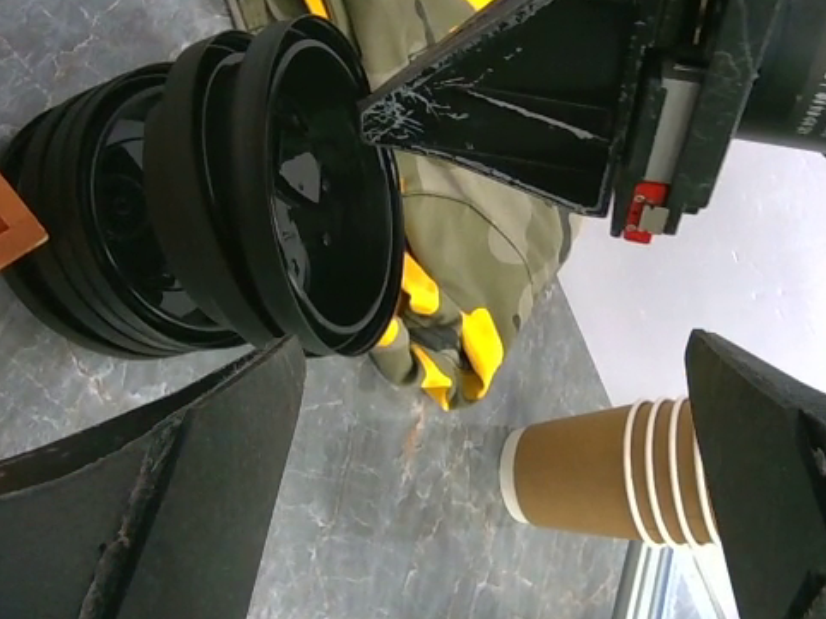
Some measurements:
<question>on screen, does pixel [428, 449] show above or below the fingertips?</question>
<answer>below</answer>
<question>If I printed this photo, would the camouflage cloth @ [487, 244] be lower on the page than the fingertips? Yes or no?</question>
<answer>no</answer>
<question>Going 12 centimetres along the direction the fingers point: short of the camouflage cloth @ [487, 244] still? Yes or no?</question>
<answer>yes</answer>
